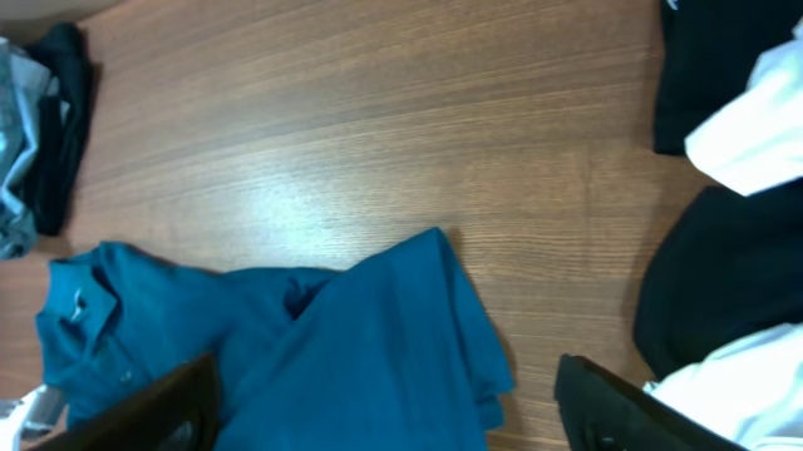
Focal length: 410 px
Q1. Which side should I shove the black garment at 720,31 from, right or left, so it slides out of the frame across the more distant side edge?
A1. right

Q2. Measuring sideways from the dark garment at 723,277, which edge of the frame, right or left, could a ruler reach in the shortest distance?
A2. right

